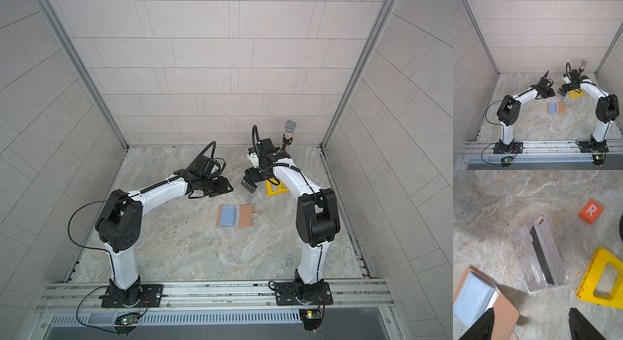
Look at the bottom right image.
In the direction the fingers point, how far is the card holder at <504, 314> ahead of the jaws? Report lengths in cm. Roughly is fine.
~7 centimetres.

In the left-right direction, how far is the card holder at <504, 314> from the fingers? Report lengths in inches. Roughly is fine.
Left: 2 inches.

